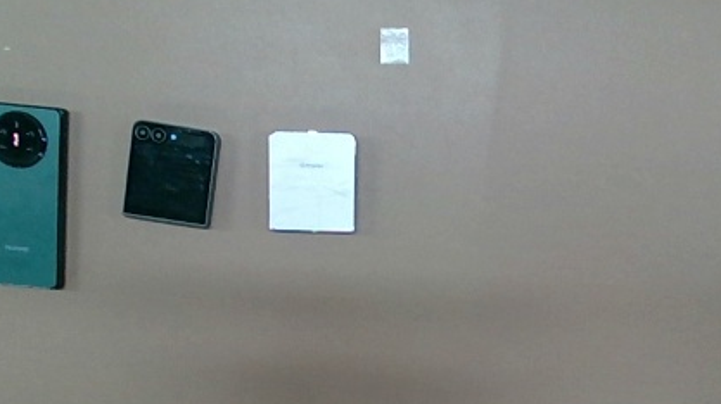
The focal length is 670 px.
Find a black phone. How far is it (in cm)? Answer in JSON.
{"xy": [175, 157], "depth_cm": 56.6}
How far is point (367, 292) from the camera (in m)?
0.61
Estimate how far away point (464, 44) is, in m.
0.58
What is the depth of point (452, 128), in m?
0.59
